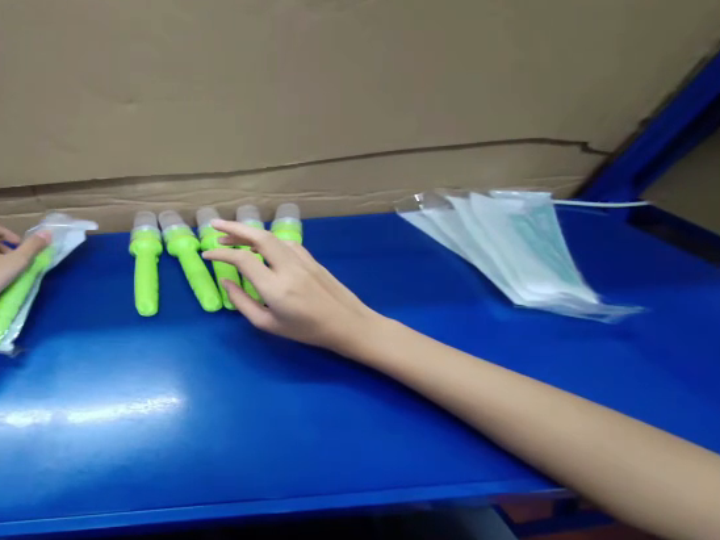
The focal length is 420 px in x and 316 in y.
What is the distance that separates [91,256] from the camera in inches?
14.69

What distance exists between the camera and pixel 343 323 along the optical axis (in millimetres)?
317

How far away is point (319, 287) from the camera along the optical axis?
31.0 cm

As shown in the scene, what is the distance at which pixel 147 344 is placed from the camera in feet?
1.04

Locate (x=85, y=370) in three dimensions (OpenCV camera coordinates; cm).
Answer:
(-20.3, 10.5, 27.6)

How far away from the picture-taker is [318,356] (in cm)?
35.5

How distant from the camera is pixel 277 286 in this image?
294 millimetres

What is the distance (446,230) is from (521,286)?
12.3cm

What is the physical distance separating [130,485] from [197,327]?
17.3 cm

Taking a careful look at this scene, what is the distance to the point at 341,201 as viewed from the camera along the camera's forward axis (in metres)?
0.56

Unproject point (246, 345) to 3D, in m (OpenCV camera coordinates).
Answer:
(-0.087, 0.083, 0.346)

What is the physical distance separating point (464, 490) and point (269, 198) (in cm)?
39.4

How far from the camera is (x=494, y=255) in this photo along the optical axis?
0.52m

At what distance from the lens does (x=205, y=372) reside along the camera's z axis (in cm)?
31.1

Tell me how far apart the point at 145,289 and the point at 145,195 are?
168 millimetres

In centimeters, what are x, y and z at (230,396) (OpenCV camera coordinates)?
(-8.7, 12.4, 29.9)
